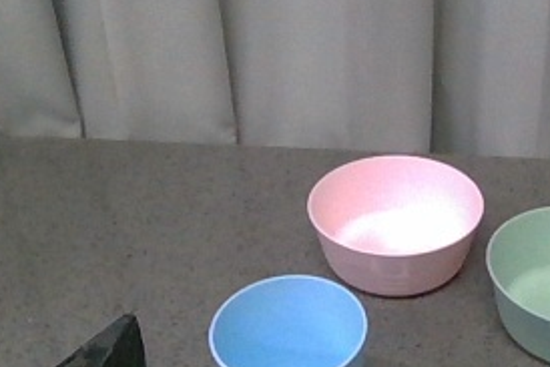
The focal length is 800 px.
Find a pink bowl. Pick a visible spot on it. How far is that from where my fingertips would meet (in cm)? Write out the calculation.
Where the fingertips would meet: pixel (453, 337), depth ≈ 10.0 cm
Pink bowl: pixel (396, 217), depth ≈ 60.9 cm
Forward = object depth - fingertip depth = 60.9 - 10.0 = 50.9 cm
Right of the fingertips ≈ -0.3 cm
Down from the fingertips ≈ 2.3 cm
Distance = √(forward² + right² + down²) = √(50.9² + (-0.3)² + 2.3²) = 51.0 cm
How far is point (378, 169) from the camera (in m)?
0.609
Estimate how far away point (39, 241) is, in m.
0.593
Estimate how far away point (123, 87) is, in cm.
69.0
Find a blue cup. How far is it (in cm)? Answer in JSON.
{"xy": [290, 337], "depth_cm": 44.2}
